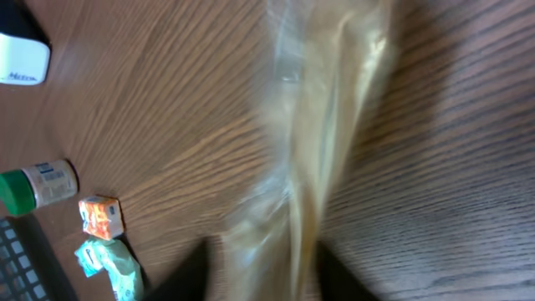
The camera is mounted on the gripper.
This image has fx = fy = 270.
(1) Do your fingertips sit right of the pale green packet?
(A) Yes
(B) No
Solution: A
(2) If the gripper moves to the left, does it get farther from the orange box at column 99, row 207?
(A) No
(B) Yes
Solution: A
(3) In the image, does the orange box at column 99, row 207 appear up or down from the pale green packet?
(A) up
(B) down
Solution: A
